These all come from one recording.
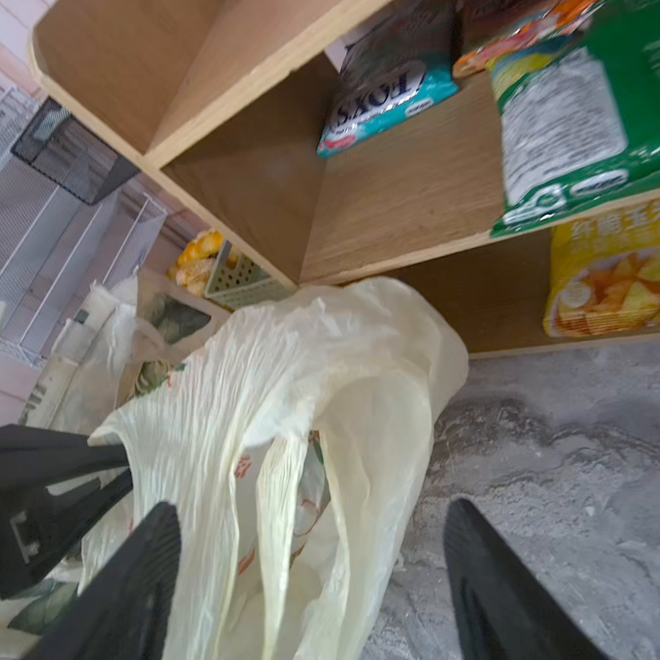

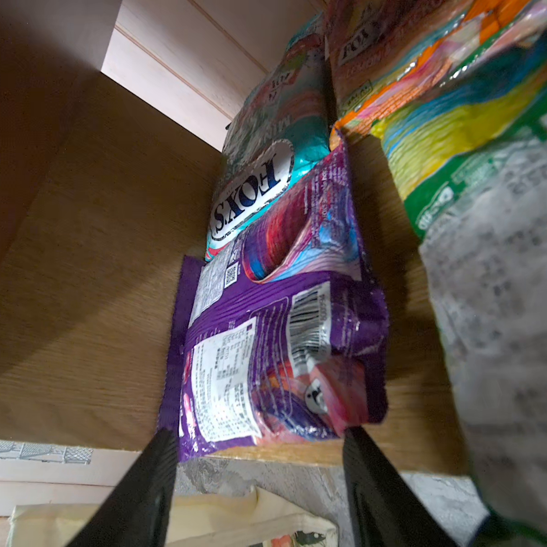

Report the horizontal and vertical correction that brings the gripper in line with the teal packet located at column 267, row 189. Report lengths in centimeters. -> right by 0.9 centimeters / up by 4.2 centimeters
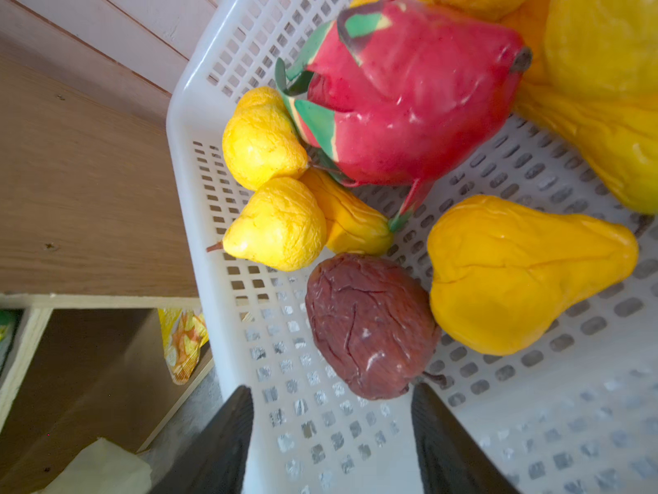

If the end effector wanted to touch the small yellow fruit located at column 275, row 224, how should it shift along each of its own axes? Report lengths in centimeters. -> left by 2.9 centimeters / up by 2.7 centimeters / forward by 7.9 centimeters
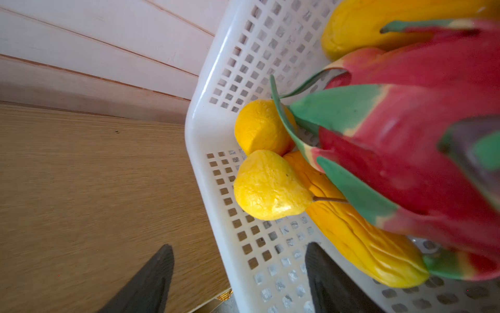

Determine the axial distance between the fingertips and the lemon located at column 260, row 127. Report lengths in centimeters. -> 9.1 centimeters
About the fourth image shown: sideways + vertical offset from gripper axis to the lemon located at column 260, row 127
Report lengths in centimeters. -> right by 2.2 centimeters / up by 3.6 centimeters
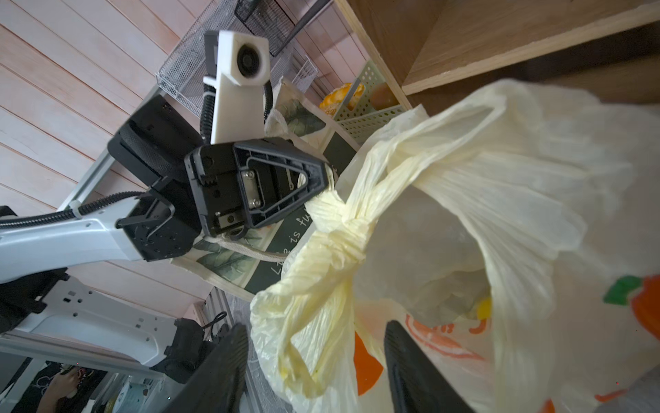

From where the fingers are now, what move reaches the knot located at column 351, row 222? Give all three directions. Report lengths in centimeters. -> right by 1.9 centimeters / up by 2.9 centimeters / forward by 3.3 centimeters
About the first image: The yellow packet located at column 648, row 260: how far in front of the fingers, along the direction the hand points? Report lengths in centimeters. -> 21.7 centimeters
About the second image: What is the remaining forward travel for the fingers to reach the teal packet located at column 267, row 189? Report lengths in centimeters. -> 13.2 centimeters
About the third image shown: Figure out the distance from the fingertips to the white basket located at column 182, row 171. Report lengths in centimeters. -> 19.0 centimeters
